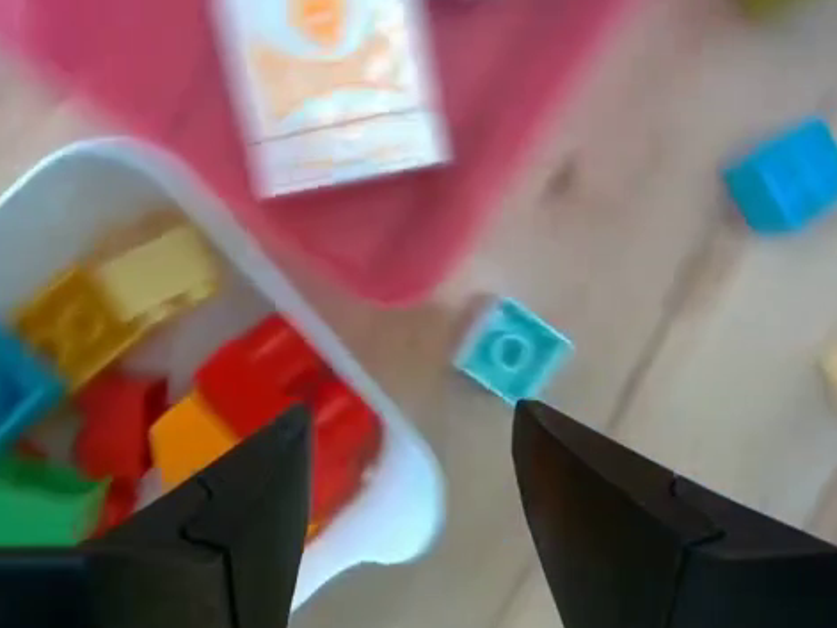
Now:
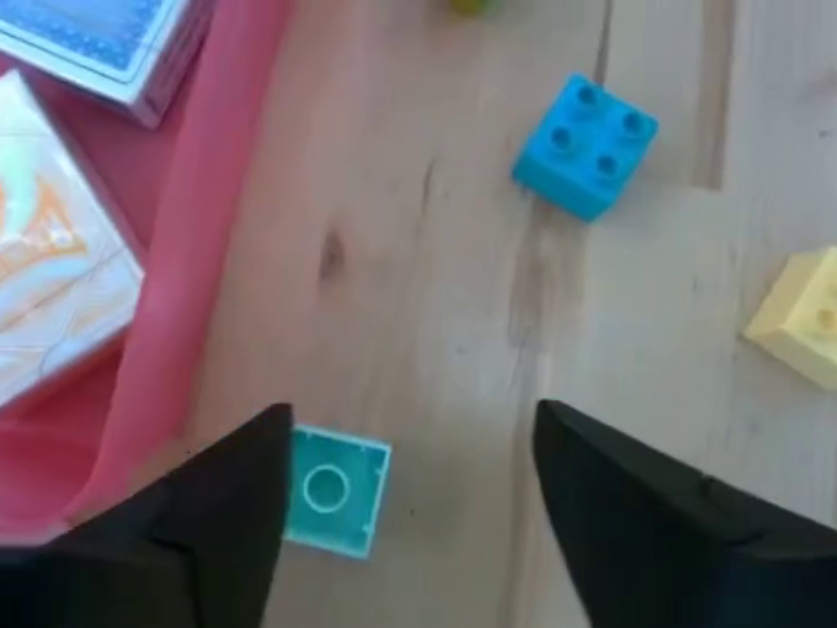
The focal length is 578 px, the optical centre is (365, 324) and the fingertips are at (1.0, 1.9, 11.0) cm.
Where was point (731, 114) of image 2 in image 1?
out of view
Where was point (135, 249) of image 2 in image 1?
[440, 118]
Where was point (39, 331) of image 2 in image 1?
[337, 145]
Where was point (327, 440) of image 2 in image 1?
[527, 319]
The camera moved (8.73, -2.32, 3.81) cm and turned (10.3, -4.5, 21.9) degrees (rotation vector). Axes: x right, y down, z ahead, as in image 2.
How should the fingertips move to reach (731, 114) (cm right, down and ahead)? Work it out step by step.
Match in image 1: out of view, so can't triangulate
Depth by eye ≈ 19.8 cm
Right of the camera ≈ 12.7 cm
Down from the camera ≈ -7.3 cm
Offset = (right, down, depth) - fingertips = (12.7, -7.3, 19.8) - (1.0, 1.9, 11.0) = (11.7, -9.2, 8.8) cm
Between the fingers? no
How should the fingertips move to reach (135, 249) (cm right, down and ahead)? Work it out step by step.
Match in image 1: (440, 118)
Lens distortion: small
Corrected for the turn = (440, 118) rotated by (-10.3, 4.5, -21.9) degrees = (421, 205)
Parallax in x = 421 - 135 = 286 px
Pixels from centre = 421 - 365 = 56 px
Depth = (focal length · move right - pixels from centre · move ahead) / parallax = (578 · 8.73 - 56 · 3.81) / 286 = (5045.94 - 213.36) / 286 = 4832.58 / 286 = 16.9 cm
Right of the camera = (x - centre x) · depth / focal length = (135 - 365) · 16.9 / 578 = -6.7 cm
Down from the camera = (y - centre y) · depth / focal length = (249 - 324) · 16.9 / 578 = -2.2 cm
Offset = (right, down, depth) - fingertips = (-6.7, -2.2, 16.9) - (1.0, 1.9, 11.0) = (-7.7, -4.1, 5.9) cm
Between the fingers? no
